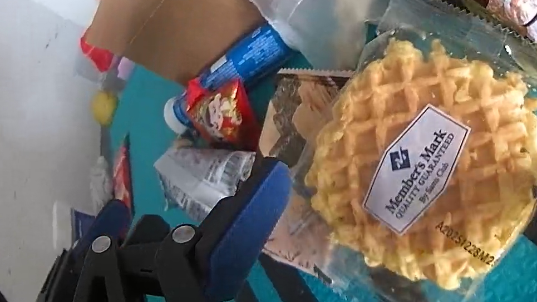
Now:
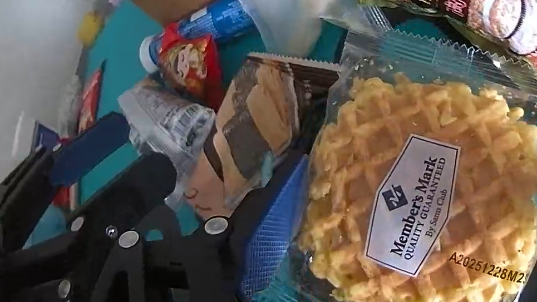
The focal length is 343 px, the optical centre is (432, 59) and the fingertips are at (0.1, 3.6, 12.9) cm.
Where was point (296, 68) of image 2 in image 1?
[340, 80]
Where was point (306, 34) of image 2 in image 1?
[353, 42]
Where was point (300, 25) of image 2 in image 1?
[345, 34]
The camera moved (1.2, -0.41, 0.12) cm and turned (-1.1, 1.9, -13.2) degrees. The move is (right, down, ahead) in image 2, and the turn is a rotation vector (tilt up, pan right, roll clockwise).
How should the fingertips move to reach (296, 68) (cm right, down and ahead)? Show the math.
Same point in image 1: (340, 80)
Lens distortion: too large to triangulate
Depth by eye ≈ 14.2 cm
Right of the camera ≈ -5.9 cm
Down from the camera ≈ 0.4 cm
Offset = (right, down, depth) - fingertips = (-5.9, 0.4, 14.2) - (0.1, 3.6, 12.9) = (-6.0, -3.2, 1.3) cm
Between the fingers? no
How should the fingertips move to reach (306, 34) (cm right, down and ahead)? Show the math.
Same point in image 1: (353, 42)
Lens distortion: too large to triangulate
Depth by eye ≈ 16.2 cm
Right of the camera ≈ -6.2 cm
Down from the camera ≈ -1.2 cm
Offset = (right, down, depth) - fingertips = (-6.2, -1.2, 16.2) - (0.1, 3.6, 12.9) = (-6.3, -4.8, 3.3) cm
Between the fingers? no
